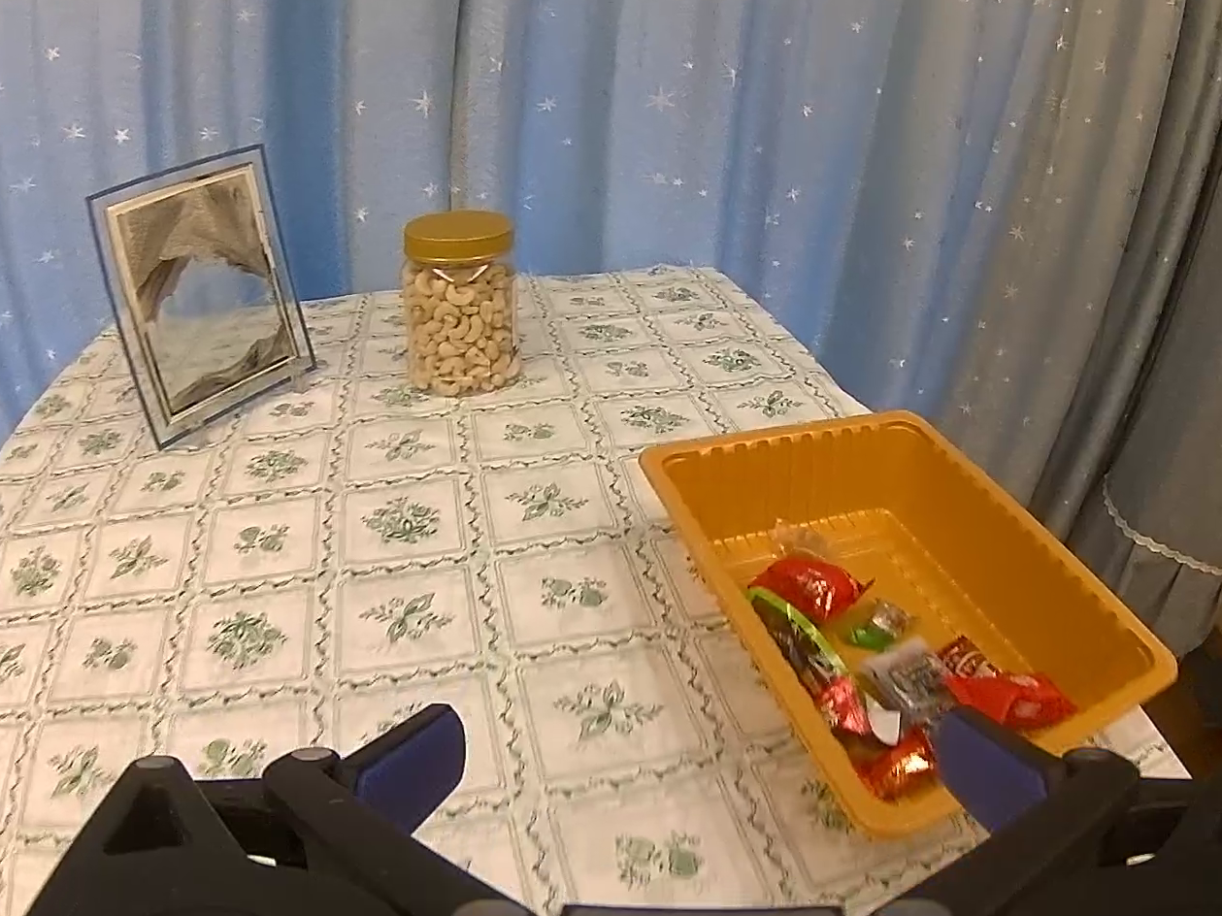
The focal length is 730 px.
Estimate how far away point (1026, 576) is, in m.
0.408
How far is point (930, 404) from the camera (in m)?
1.327
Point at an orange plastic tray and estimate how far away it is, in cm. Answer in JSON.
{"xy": [907, 514], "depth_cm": 49.6}
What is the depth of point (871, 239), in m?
0.978
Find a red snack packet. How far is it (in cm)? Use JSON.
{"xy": [809, 584], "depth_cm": 39.6}
